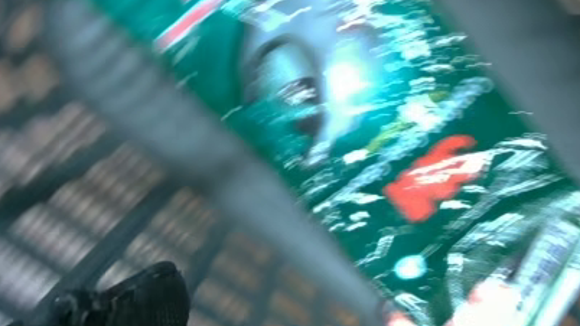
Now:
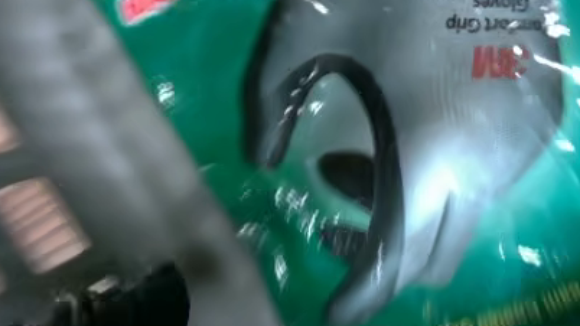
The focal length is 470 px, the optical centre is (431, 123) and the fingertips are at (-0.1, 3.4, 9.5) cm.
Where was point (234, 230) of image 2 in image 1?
[242, 145]
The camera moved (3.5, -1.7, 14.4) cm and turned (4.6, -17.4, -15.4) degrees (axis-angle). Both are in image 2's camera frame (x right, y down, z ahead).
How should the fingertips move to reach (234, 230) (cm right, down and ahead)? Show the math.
Match in image 1: (242, 145)
Lens distortion: small
Corrected for the turn = (242, 145) rotated by (-4.6, 17.4, 15.4) degrees = (388, 151)
Disparity in x = 388 − 234 = 154 px
Pixels from centre = 388 − 431 = -43 px
Depth = (focal length × move right − pixels from centre × move ahead) / disparity = (470 × 3.5 − (-43) × 14.4) / 154 = (1645 − (-619.2)) / 154 = 2264.2 / 154 = 14.7 cm
Right of the camera = (x − centre x) × depth / focal length = (234 − 431) × 14.7 / 470 = -6.2 cm
Down from the camera = (y − centre y) × depth / focal length = (230 − 123) × 14.7 / 470 = 3.3 cm
Offset = (right, down, depth) − fingertips = (-6.2, 3.3, 14.7) − (-0.1, 3.4, 9.5) = (-6.1, -0.1, 5.2) cm
If I closed now, would that point be between the fingertips? no
